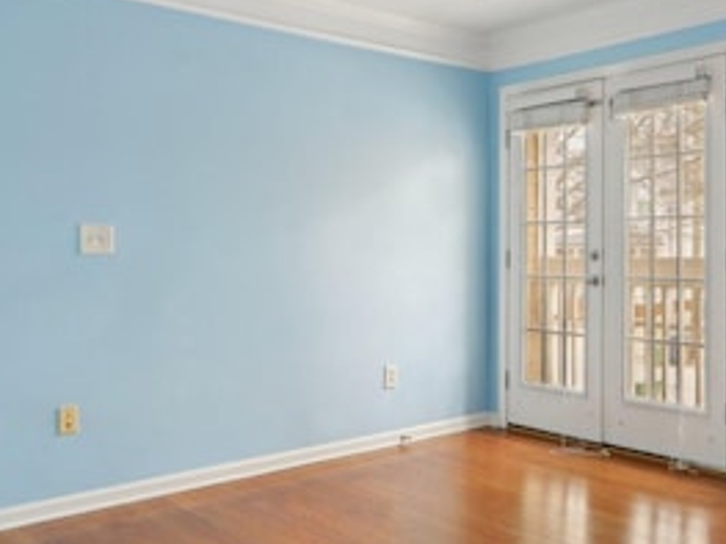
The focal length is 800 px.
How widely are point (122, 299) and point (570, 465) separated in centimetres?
234

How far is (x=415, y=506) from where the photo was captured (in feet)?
12.1

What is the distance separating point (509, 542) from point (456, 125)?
9.04 feet

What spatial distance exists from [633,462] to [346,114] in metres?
2.50

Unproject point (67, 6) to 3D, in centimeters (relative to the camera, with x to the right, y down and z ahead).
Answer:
(-122, -116, 382)

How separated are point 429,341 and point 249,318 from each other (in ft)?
3.85

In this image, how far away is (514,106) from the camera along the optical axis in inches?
196

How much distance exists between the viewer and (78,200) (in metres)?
3.87

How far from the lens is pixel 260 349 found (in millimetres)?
4354

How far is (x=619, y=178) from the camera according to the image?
431cm

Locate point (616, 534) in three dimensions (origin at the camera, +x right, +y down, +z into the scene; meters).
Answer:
(1.04, 1.07, 3.15)

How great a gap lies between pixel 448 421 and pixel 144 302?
1.99 m

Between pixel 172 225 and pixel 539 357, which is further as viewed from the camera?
pixel 539 357

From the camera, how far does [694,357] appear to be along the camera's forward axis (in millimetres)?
3947

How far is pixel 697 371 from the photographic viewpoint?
155 inches

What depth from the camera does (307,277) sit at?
14.7 feet

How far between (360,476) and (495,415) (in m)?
1.31

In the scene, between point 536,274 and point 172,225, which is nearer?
point 172,225

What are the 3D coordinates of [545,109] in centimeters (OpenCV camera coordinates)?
(112, -100, 473)

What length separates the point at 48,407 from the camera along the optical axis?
3832mm

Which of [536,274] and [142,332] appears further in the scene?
[536,274]
